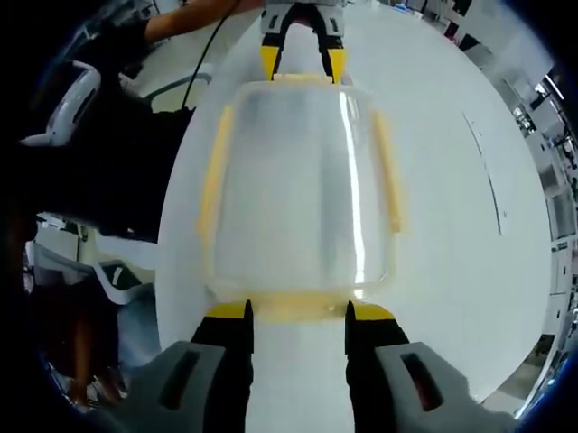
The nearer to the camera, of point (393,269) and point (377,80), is point (393,269).
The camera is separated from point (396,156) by twenty-three centimetres.
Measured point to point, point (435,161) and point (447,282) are eighteen centimetres apart.
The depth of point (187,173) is twenty-two centimetres.
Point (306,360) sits seventeen centimetres from the camera.
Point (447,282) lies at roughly nineteen centimetres from the camera.
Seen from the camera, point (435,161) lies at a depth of twenty-three centimetres.
